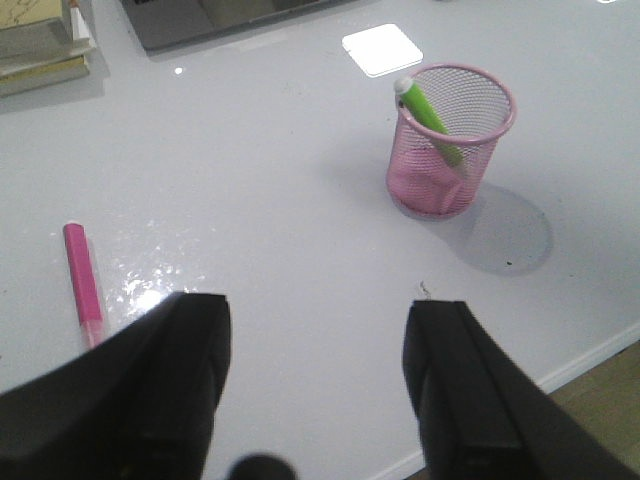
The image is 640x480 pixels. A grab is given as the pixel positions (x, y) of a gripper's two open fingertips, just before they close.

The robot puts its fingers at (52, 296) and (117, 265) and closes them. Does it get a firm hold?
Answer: Yes

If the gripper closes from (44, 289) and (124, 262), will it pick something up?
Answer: Yes

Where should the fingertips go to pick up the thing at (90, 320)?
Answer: [[61, 291], [111, 273]]

